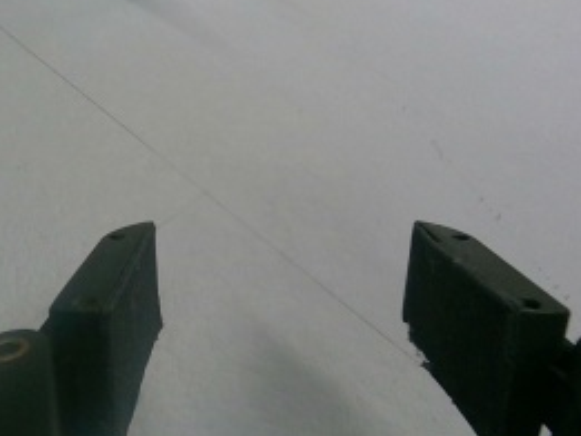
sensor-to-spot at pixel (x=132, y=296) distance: 8 centimetres
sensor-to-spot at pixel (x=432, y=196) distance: 19 centimetres
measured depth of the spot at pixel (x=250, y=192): 18 centimetres
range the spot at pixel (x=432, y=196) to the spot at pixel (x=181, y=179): 10 centimetres
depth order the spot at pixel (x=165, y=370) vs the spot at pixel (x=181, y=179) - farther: the spot at pixel (x=181, y=179)
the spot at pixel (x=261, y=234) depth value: 17 centimetres
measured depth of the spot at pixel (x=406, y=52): 25 centimetres
